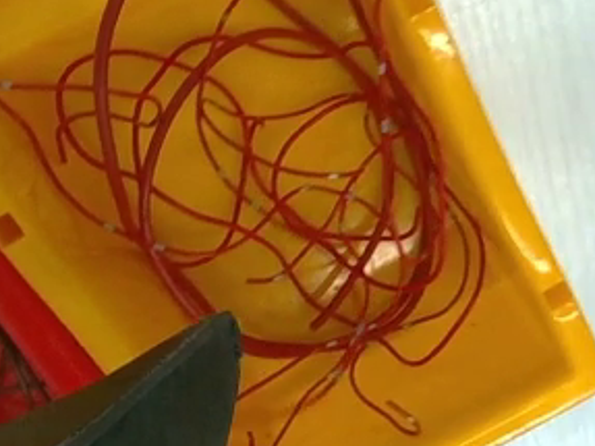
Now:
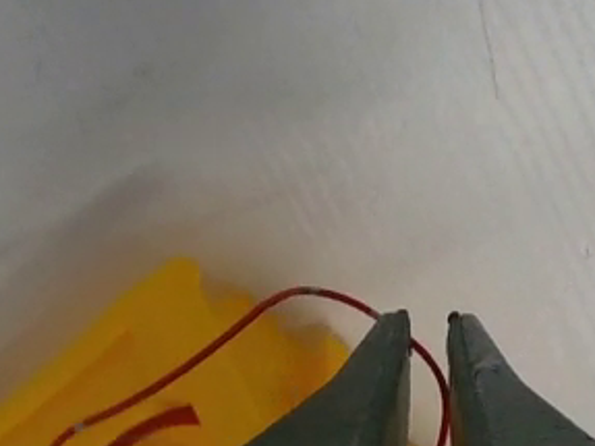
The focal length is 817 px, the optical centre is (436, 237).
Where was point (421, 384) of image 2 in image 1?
hidden
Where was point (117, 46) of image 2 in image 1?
out of view
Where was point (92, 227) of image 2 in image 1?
out of view
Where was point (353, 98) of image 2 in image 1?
out of view
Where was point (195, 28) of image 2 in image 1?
out of view
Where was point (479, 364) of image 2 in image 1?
on the gripper
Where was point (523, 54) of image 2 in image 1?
out of view
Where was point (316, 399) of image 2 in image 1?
on the gripper
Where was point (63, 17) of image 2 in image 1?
out of view
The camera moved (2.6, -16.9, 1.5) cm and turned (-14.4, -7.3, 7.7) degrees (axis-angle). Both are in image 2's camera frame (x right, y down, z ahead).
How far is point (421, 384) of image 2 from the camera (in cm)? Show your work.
Match in image 1: hidden, so can't triangulate
Depth by eye ≈ 23.5 cm
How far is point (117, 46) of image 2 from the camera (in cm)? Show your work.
Match in image 1: out of view, so can't triangulate
Depth by eye ≈ 17.6 cm
